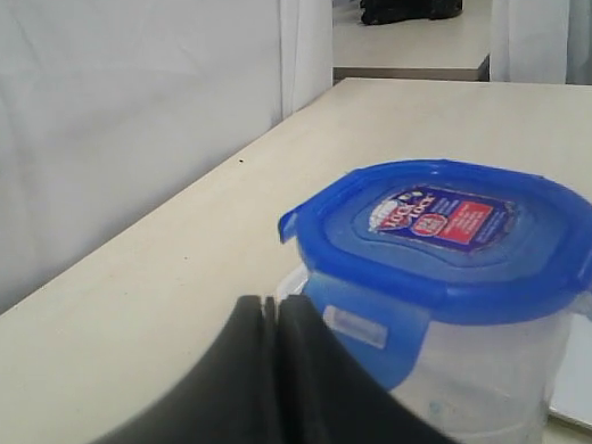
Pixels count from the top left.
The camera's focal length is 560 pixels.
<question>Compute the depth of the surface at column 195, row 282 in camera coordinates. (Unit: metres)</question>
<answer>0.461 metres</answer>
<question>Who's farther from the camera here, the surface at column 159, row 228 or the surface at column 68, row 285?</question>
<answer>the surface at column 159, row 228</answer>
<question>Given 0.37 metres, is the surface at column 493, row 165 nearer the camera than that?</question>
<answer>no</answer>
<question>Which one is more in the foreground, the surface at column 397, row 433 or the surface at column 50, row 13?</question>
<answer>the surface at column 397, row 433</answer>
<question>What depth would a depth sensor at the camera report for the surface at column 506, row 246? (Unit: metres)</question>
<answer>0.144 metres</answer>
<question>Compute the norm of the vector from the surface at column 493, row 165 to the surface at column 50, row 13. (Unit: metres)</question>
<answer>0.464 metres</answer>
